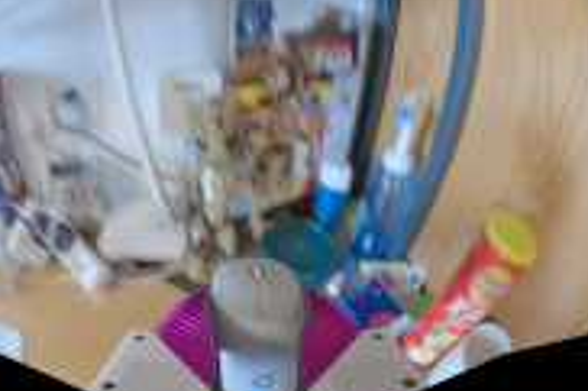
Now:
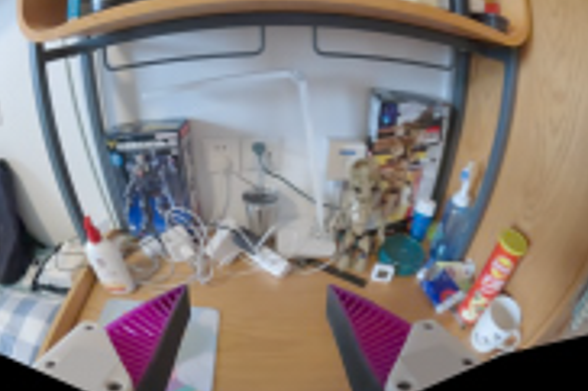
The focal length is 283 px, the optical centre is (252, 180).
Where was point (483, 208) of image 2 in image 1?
[438, 174]
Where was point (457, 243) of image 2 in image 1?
[394, 232]
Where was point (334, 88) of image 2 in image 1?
out of view
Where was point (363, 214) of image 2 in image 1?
[219, 189]
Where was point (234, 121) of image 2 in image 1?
[41, 62]
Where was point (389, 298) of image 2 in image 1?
hidden
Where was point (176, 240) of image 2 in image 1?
out of view
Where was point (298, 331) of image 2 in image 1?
hidden
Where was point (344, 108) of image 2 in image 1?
[189, 23]
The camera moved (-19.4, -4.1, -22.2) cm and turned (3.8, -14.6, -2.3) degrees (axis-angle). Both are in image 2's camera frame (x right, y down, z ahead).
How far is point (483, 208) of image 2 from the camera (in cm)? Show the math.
Same point in image 1: (438, 174)
Lens distortion: too large to triangulate
Depth ≈ 45.8 cm
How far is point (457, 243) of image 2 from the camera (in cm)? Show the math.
Same point in image 1: (394, 232)
Lens distortion: too large to triangulate
Depth ≈ 53.3 cm
